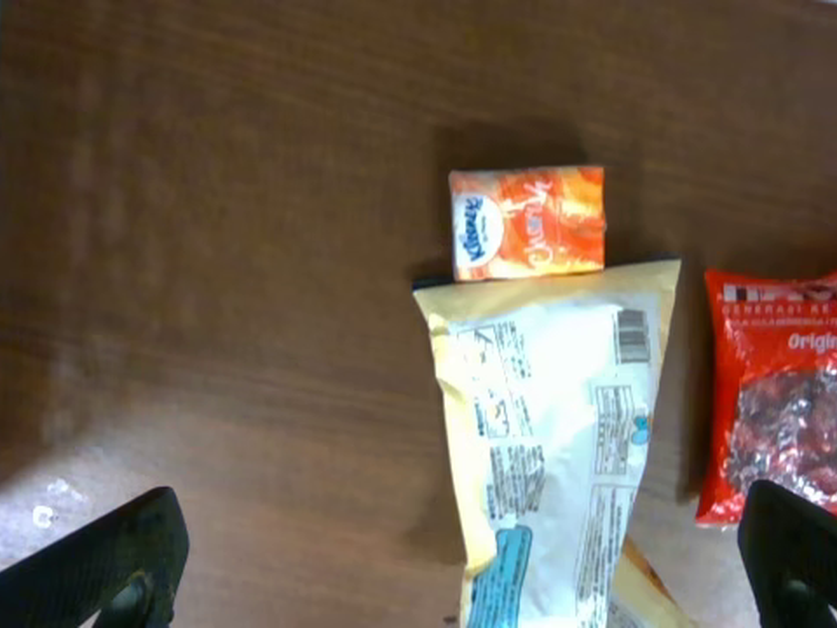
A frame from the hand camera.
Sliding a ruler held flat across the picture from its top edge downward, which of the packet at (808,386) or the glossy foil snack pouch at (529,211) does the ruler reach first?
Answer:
the glossy foil snack pouch
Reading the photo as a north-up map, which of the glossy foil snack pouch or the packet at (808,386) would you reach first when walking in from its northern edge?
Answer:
the glossy foil snack pouch
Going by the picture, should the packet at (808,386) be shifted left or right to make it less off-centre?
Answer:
left
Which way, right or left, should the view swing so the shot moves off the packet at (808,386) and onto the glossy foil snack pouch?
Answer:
left
